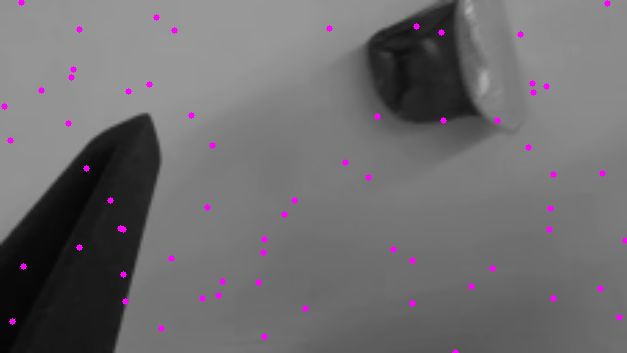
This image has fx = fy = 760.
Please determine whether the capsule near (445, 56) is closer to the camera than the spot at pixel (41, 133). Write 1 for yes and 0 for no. 1
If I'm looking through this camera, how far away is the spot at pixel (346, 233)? The depth is 182 millimetres.
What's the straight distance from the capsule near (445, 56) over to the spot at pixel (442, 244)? That's roughly 49 millimetres.
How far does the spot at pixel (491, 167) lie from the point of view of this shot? About 178 millimetres from the camera.
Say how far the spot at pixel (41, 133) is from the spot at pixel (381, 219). Somewhere around 82 millimetres.
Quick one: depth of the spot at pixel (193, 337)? I'd say 188 millimetres.
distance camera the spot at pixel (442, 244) Estimated at 181 millimetres.
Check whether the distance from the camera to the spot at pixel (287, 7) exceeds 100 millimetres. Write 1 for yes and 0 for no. 1
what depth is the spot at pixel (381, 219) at The camera is 181 millimetres from the spot at pixel (381, 219).
